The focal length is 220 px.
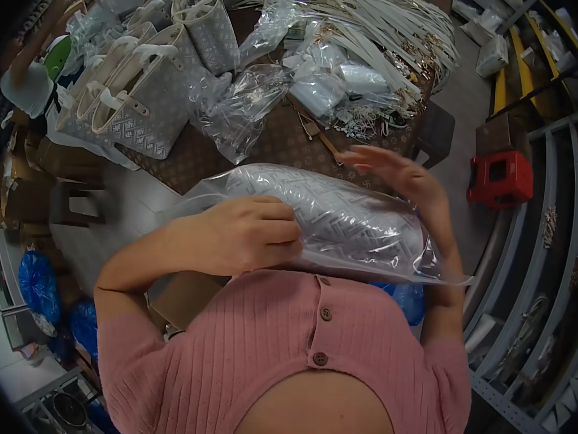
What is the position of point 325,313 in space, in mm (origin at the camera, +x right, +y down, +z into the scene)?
(34, 90, 192)

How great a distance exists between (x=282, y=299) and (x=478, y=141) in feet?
5.990

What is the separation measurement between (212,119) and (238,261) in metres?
0.542

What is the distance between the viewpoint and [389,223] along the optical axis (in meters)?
0.254

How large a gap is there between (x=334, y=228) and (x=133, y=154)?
714 millimetres

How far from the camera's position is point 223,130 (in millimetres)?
550

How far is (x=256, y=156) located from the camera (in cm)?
57.8

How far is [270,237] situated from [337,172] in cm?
44.2

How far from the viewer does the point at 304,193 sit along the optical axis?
0.876ft

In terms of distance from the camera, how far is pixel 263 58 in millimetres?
598

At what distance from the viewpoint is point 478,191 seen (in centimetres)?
113.7

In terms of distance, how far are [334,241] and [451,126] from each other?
1.053 m

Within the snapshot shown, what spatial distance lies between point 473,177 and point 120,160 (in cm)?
254.5

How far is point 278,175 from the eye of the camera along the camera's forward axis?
285mm

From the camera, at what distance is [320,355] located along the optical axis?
15.9 centimetres

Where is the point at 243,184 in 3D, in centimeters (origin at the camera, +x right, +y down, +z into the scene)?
(-5.5, -4.0, 26.6)

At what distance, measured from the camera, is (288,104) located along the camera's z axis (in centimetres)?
58.3

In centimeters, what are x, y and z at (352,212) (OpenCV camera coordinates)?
(7.5, -0.6, 25.7)
